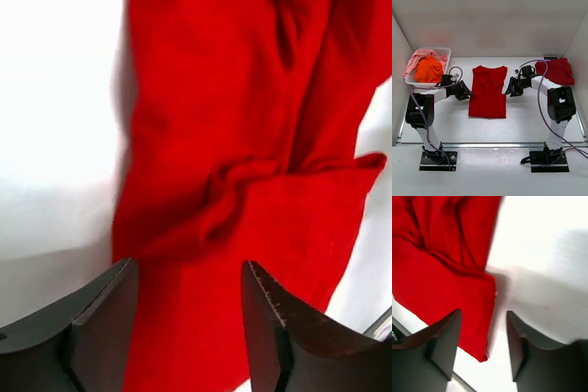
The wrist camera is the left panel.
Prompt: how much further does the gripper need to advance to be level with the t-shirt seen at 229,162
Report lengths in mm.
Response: Around 65mm to go.

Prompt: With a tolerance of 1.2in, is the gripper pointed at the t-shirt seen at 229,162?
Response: yes

